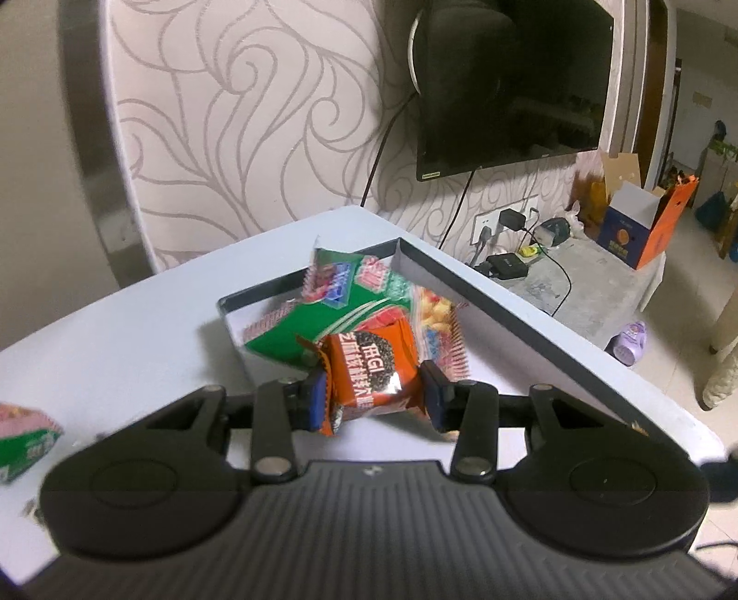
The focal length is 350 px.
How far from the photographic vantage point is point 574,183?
1.166 metres

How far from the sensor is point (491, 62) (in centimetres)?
52.0

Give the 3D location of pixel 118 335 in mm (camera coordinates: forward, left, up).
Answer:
(254, 240, -49)

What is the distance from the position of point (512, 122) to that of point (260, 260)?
60.3 centimetres

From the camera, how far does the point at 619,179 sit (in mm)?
1061

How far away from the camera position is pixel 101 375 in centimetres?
21.5

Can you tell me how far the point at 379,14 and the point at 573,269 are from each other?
3.060 ft

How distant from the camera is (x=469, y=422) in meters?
0.077

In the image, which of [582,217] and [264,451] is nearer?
[264,451]

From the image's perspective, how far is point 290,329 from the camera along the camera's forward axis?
0.162m

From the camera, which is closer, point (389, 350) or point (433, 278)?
point (389, 350)

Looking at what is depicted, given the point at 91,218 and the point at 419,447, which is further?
the point at 91,218

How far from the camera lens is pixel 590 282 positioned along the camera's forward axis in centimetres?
93.2

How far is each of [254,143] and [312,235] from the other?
188 millimetres

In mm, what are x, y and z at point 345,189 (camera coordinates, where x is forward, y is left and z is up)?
(590, 50, 168)

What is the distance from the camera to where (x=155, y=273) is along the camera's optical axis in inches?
15.80

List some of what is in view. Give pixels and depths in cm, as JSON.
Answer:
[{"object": "yellow-red packet", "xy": [438, 323], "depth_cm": 18.7}, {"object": "white table", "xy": [139, 333], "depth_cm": 26.0}, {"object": "wall TV", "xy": [517, 83], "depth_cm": 58.9}, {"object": "low shelf", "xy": [577, 277], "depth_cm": 94.7}, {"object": "black-rimmed tray", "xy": [492, 320], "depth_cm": 24.2}, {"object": "orange snack packet", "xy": [369, 369], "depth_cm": 13.5}]

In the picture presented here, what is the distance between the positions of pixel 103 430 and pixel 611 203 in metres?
1.436
